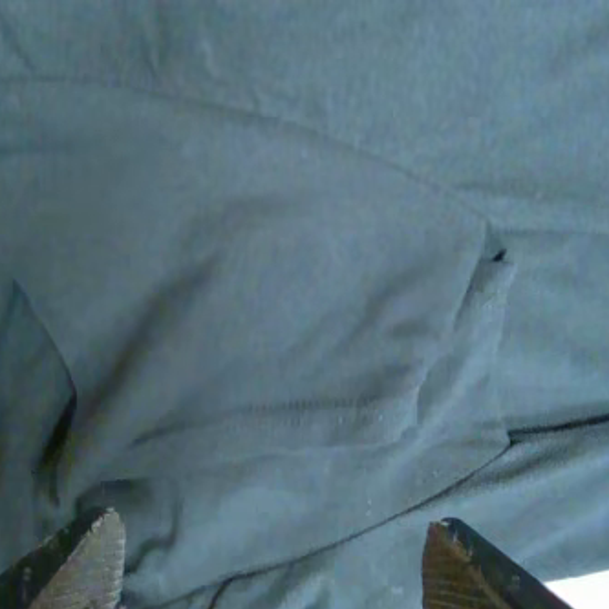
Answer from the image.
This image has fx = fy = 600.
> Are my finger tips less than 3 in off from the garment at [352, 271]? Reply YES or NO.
NO
